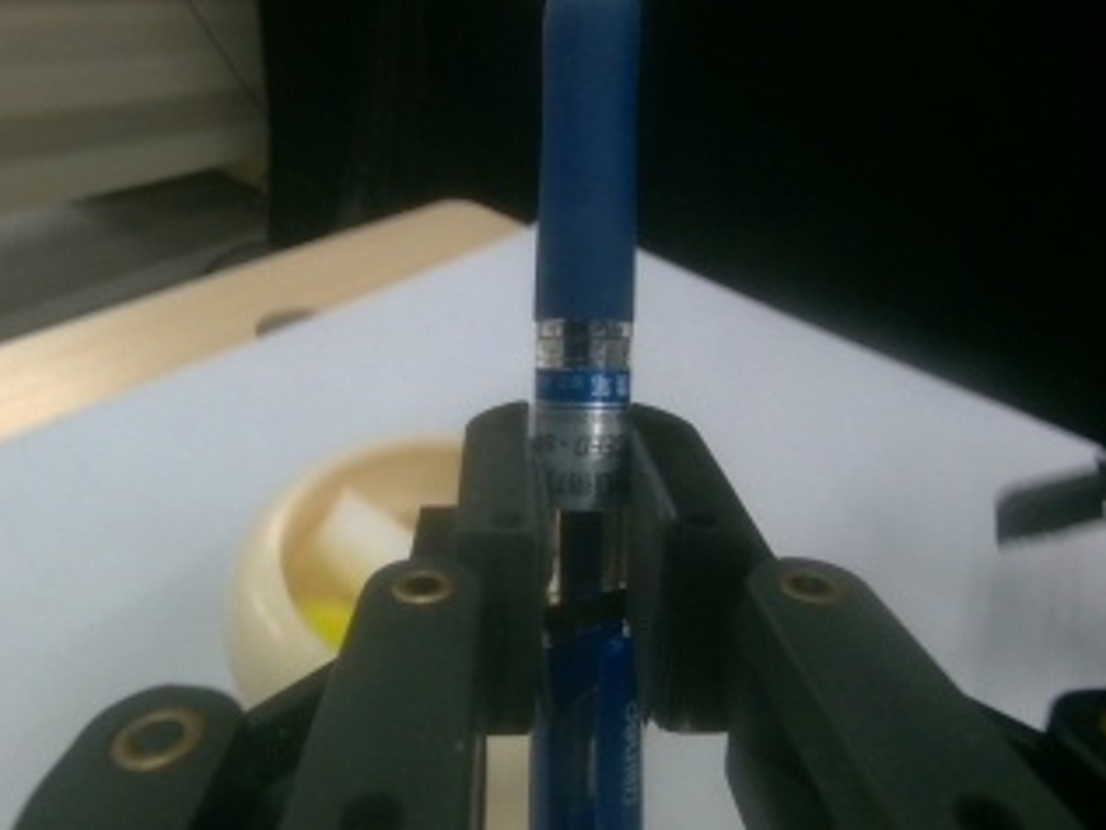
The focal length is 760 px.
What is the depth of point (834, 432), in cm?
42.2
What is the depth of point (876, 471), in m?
0.401
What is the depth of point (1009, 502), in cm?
29.6
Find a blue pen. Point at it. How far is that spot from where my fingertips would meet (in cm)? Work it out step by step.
Where the fingertips would meet: at (566, 471), depth ≈ 11.4 cm
Blue pen: at (586, 744), depth ≈ 8.4 cm
Forward = object depth - fingertip depth = 8.4 - 11.4 = -3.0 cm
Right of the fingertips ≈ 0.0 cm
Down from the fingertips ≈ 2.8 cm
Total distance = sqrt(forward^2 + right^2 + down^2) = sqrt((-3.0)^2 + 0.0^2 + 2.8^2) = 4.1 cm
